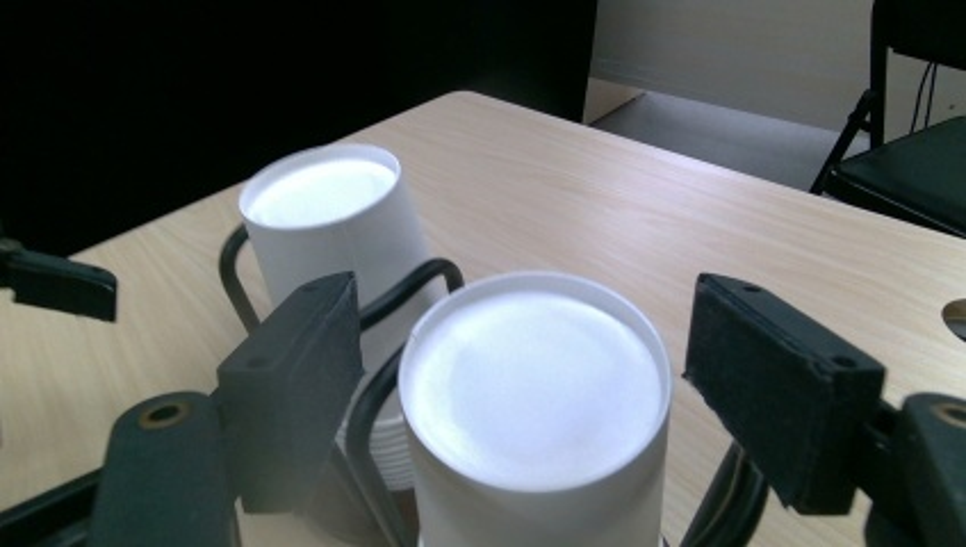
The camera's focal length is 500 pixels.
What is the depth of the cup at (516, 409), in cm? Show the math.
True size ≈ 5.1 cm
Endpoints: (404, 409), (668, 409)
Size in the image = 668 − 404 = 264 px
Depth = focal length × true size / size in the image = 500 × 5.1 / 264 = 9.7 cm
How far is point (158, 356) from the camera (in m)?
0.323
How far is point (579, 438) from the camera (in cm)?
9.3
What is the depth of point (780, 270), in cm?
33.0
